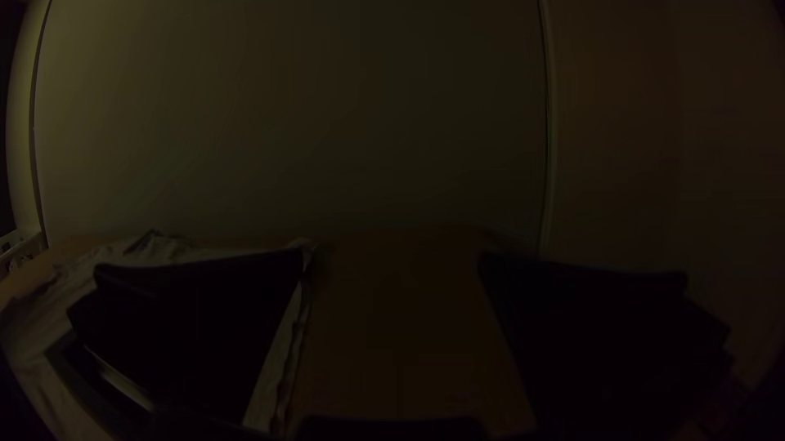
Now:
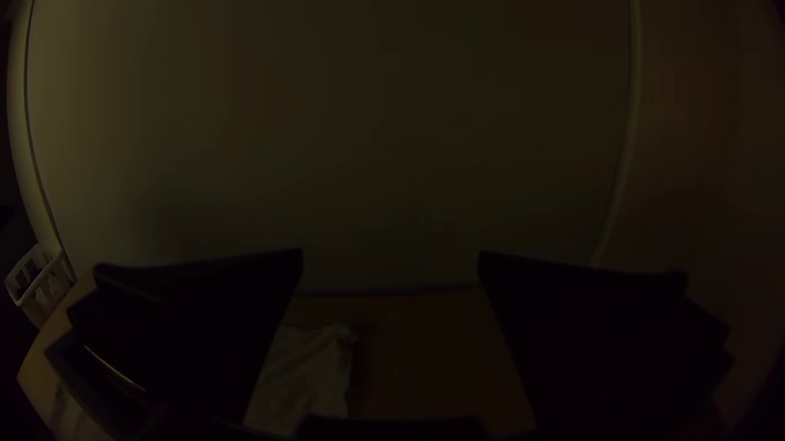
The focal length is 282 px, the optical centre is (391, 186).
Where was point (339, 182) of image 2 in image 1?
[309, 127]
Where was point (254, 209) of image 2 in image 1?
[238, 154]
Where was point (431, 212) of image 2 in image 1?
[382, 154]
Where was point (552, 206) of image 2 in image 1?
[488, 154]
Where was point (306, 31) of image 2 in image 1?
[294, 19]
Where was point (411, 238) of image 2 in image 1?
[366, 178]
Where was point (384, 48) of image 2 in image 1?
[346, 31]
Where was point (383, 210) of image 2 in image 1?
[342, 151]
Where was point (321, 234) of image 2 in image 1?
[291, 175]
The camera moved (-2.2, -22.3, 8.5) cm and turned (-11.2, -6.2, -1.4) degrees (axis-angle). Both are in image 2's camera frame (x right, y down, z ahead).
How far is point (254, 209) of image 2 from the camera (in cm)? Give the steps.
In image 1: (238, 154)
Lens distortion: too large to triangulate
Estimated depth: about 45.8 cm
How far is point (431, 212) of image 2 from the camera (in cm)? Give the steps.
In image 1: (382, 154)
Lens distortion: small
With the camera's turn undone = (382, 154) rotated by (11.2, 6.2, 1.4) degrees = (414, 96)
Shift in y = 96 - 212 = -116 px
Pixels from centre = 96 - 186 = -90 px
Depth = (focal length * move down - pixels from centre * move ahead) / shift = (282 * (-22.3) - (-90) * 8.5) / (-116) = (-6288.6 - (-765)) / (-116) = -5523.6 / (-116) = 47.6 cm
